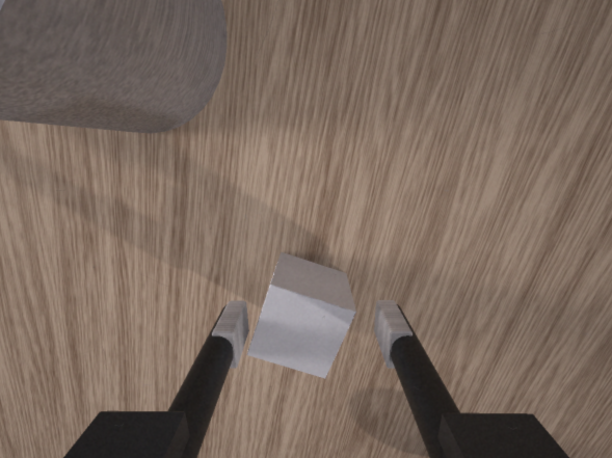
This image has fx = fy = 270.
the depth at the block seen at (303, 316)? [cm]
10.8

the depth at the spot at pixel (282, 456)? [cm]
17.9

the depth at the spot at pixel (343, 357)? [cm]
15.5

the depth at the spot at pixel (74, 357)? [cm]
16.1

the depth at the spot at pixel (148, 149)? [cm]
12.6

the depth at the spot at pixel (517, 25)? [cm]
10.9

